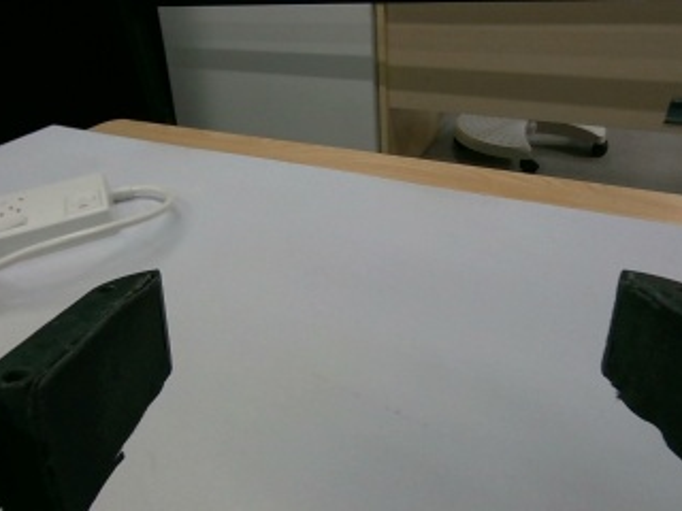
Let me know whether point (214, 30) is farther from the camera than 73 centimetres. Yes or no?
yes

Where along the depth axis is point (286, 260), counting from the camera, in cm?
Somewhere near 34 centimetres.

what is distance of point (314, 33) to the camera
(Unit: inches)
That's 56 inches.

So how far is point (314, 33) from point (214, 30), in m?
That's roughly 0.37 metres.

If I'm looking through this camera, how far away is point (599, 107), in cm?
Point (599, 107) sits about 121 centimetres away.

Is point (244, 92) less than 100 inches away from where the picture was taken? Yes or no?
yes

